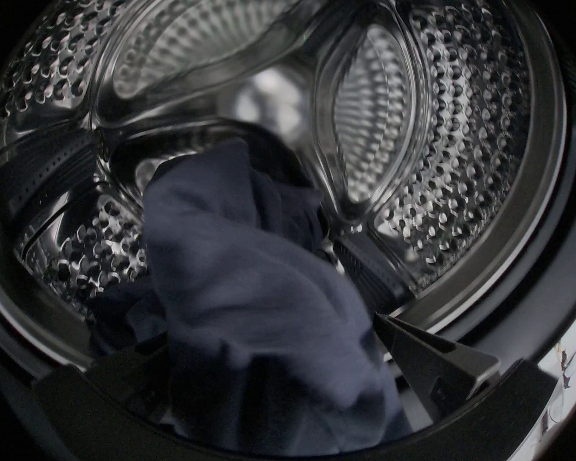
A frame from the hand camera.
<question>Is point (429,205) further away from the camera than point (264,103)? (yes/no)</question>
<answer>yes</answer>
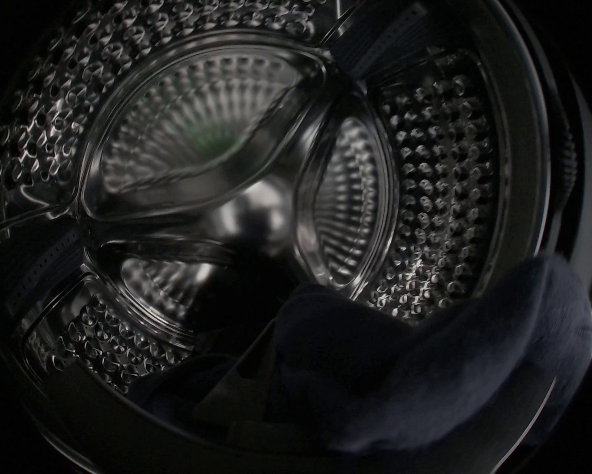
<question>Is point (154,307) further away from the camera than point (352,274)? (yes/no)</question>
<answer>no</answer>
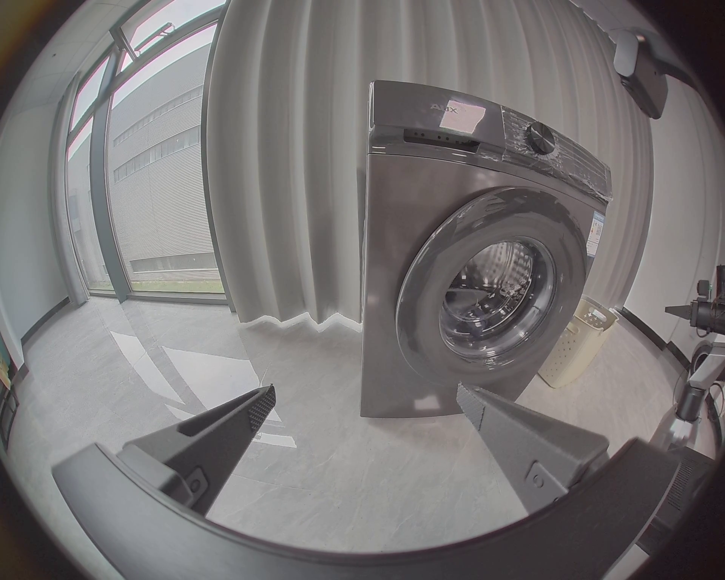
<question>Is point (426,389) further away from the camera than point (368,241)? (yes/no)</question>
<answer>yes</answer>
